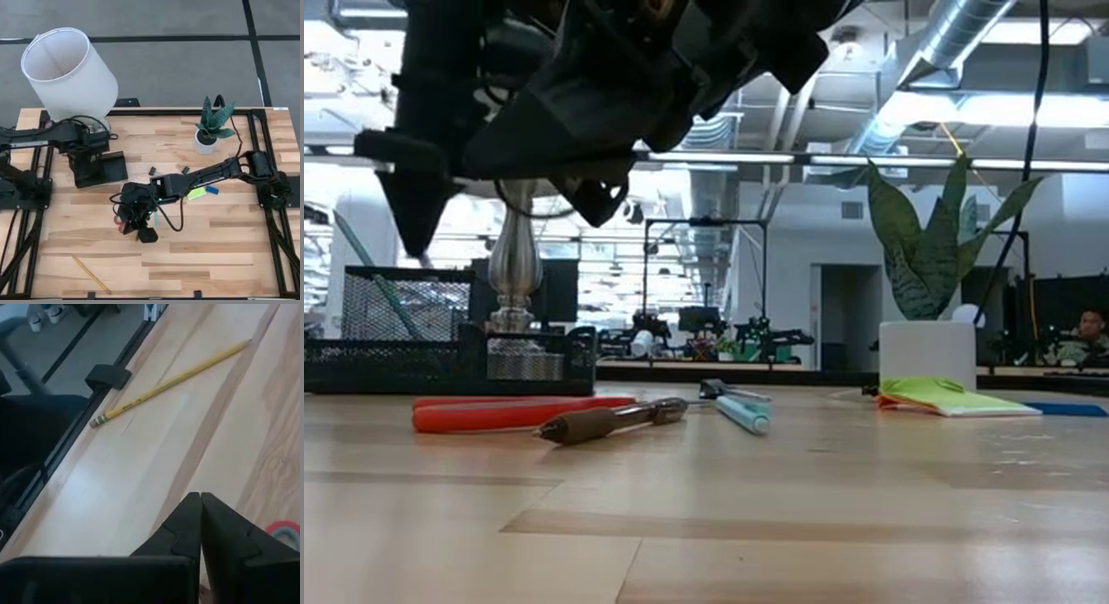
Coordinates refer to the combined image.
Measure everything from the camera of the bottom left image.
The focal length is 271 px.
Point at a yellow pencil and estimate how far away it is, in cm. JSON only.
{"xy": [173, 383], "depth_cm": 28.5}
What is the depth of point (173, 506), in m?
0.224
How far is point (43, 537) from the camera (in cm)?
25.1
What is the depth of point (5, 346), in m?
0.815
